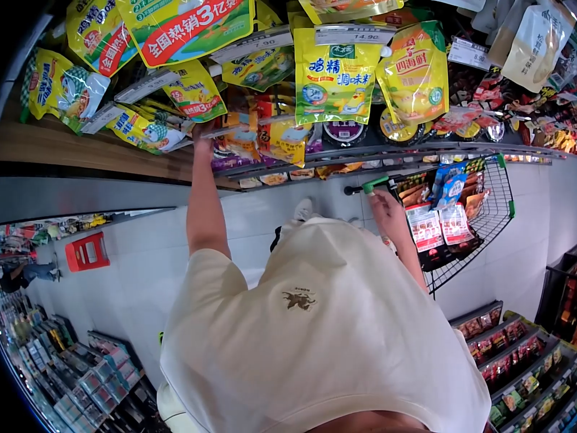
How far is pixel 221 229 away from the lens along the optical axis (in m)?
0.475

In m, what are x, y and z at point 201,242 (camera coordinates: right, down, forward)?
(-0.180, 0.051, 0.431)

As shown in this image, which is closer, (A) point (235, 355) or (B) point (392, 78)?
(A) point (235, 355)

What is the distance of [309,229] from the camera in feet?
1.435

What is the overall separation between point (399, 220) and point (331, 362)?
15.64 inches

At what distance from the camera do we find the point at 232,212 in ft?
5.661

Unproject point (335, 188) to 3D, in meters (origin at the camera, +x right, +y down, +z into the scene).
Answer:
(0.351, -0.211, 1.647)

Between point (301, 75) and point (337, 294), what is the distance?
0.319 metres

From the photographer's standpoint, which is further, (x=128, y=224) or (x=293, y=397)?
(x=128, y=224)

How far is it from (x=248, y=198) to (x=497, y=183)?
1720 mm

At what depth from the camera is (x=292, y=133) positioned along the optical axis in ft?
1.818

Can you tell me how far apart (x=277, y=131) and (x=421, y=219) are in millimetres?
785

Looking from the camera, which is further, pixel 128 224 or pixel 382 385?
pixel 128 224

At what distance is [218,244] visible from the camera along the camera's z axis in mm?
436

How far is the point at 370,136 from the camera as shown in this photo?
87.6 cm

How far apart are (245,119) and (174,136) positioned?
19.8 cm

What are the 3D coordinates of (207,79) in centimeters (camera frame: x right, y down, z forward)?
(-14.0, -22.3, 29.7)

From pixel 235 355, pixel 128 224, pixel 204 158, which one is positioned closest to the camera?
pixel 235 355

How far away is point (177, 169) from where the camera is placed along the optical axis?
2.379 ft

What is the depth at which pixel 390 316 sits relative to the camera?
0.216m

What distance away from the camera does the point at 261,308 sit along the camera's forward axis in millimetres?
212

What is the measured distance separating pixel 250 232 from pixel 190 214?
1.260 m

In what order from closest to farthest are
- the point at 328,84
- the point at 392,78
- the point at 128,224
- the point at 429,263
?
the point at 328,84 < the point at 392,78 < the point at 429,263 < the point at 128,224
